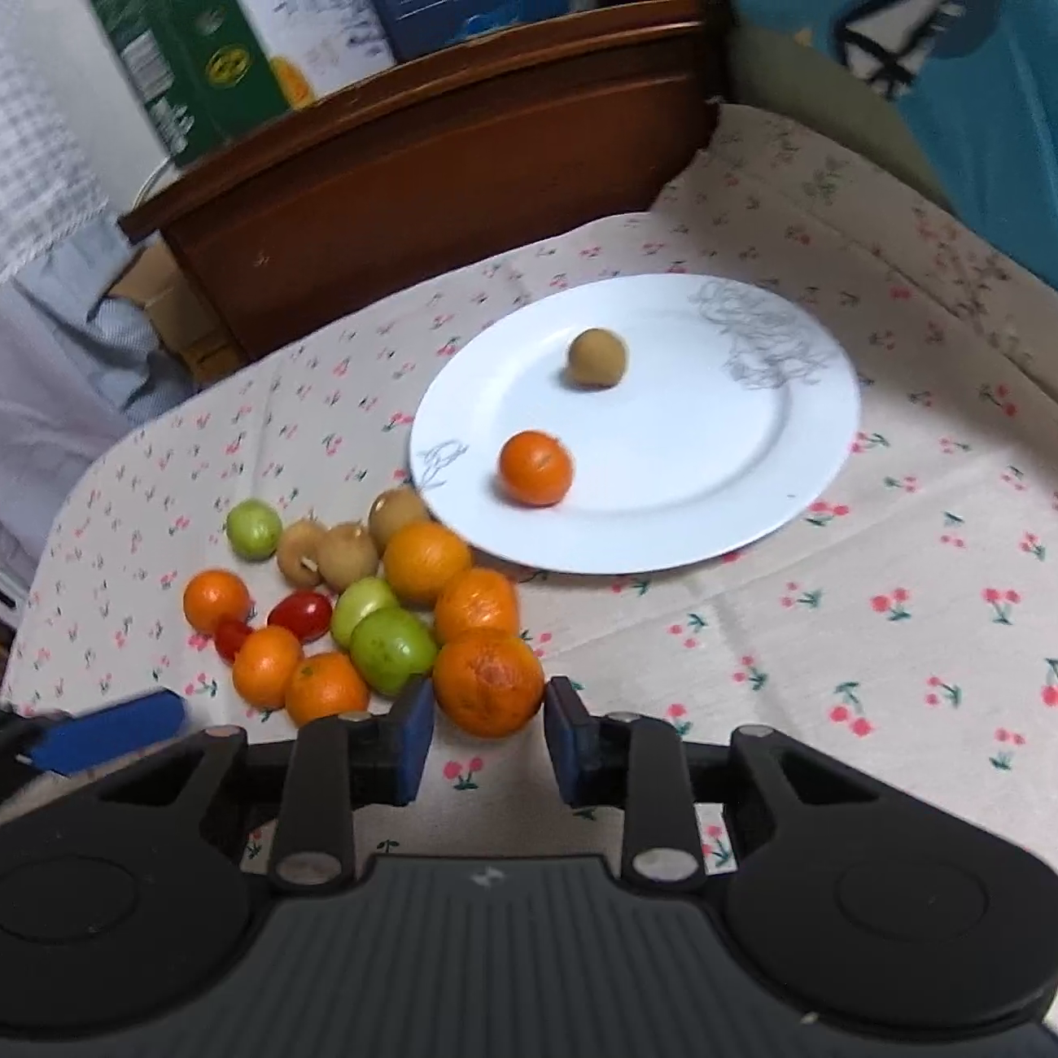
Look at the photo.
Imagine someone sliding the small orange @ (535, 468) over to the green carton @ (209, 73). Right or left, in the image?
Left
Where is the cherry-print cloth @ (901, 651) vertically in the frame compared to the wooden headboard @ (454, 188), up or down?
Down
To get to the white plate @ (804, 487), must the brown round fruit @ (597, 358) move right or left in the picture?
Right
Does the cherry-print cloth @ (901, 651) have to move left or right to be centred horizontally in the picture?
Left
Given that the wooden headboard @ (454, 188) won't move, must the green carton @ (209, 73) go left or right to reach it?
Right
